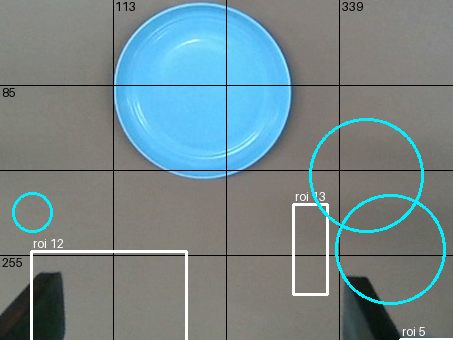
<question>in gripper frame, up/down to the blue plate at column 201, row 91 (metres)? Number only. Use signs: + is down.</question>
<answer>-0.040</answer>
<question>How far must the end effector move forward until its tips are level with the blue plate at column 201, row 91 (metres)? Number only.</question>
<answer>0.396</answer>
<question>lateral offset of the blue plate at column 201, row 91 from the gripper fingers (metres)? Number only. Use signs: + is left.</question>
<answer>0.030</answer>
